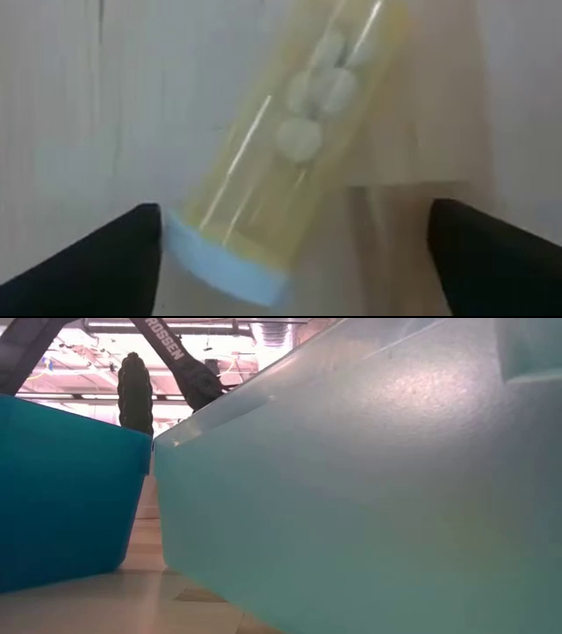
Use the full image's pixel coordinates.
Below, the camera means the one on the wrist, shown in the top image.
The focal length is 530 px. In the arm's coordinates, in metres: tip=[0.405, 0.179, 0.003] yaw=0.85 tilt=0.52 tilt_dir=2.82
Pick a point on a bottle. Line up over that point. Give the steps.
Bottle: pixel (279, 153)
Going straight down, the gripper lands at: (293, 224)
Offset right in the picture ≈ -0.002 m
Offset up in the picture ≈ 0.014 m
Picture right, in the arm's axes = (cos(yaw), sin(yaw)) = (cos(0.85), sin(0.85)) = (0.660, 0.751)
Picture up, in the arm's axes = (-sin(yaw), cos(yaw)) = (-0.751, 0.660)
Move = offset right × picture right + offset up × picture up = -0.002 × (0.660, 0.751) + 0.014 × (-0.751, 0.660) = (-0.012, 0.008) m
Goal = tip + move = (0.405, 0.179) + (-0.012, 0.008) = (0.393, 0.187) m
Length of the move = √((-0.012)² + 0.008²) = 0.014 m
Lined up already (within 0.02 m)? 0.014 < 0.02, so yes
